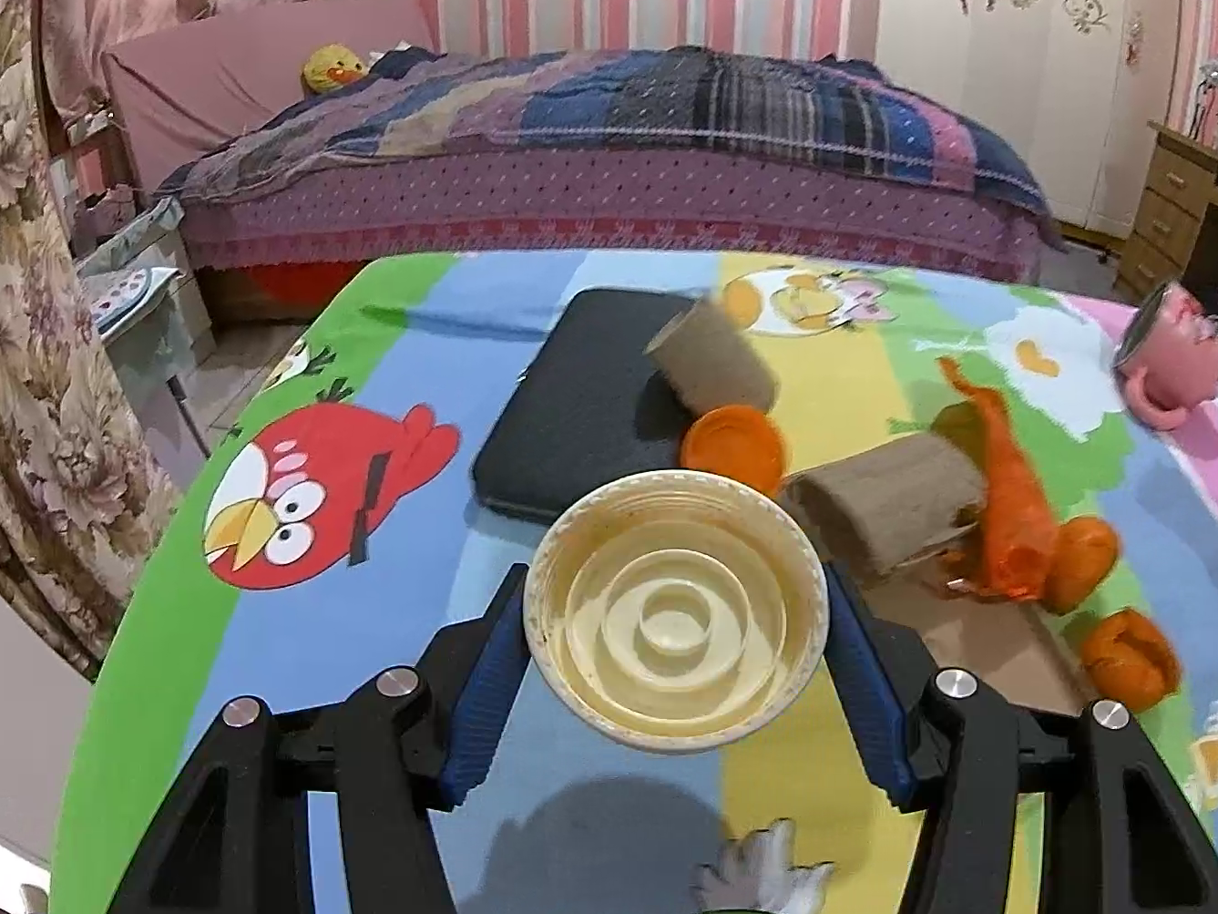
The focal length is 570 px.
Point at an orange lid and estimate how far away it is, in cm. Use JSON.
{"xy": [734, 444], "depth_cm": 21.3}
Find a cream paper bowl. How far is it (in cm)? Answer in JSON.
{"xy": [675, 612], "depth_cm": 11.1}
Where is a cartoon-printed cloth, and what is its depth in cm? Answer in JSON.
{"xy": [329, 640], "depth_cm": 16.5}
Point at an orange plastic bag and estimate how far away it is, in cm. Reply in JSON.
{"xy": [1008, 494], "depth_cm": 16.9}
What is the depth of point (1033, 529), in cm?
16.4
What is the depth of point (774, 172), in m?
0.91
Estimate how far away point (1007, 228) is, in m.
0.89
